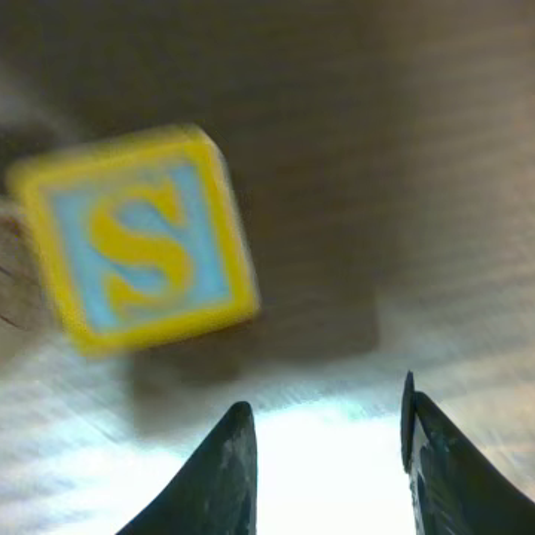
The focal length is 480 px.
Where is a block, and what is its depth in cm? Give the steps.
Position in the image: (127, 201)
Edge pixels: (39, 267), (237, 213)
Size in pixels = sqrt((237 - 39)^2 + (267 - 213)^2) = 205 px
Real size ≈ 3.1 cm
Distance from the camera = focal length * real size / size in pixels = 480 * 3.1 / 205 = 7.3 cm
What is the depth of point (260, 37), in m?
0.100
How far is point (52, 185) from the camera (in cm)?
7.1
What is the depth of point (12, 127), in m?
0.096
